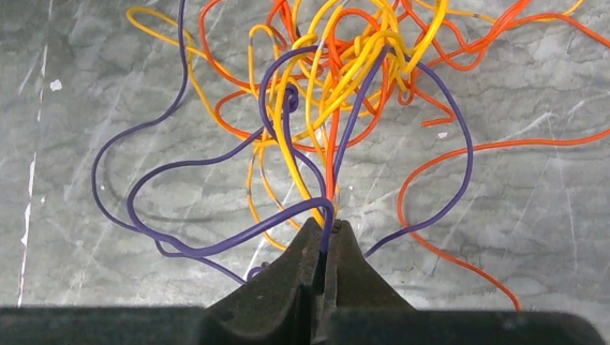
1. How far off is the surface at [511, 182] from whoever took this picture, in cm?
19.7 centimeters
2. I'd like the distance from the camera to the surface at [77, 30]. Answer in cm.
25.4 centimeters
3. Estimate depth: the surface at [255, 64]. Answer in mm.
228 millimeters
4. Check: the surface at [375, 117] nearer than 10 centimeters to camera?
no
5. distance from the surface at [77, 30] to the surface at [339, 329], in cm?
26.7 centimeters
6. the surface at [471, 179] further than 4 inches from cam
yes
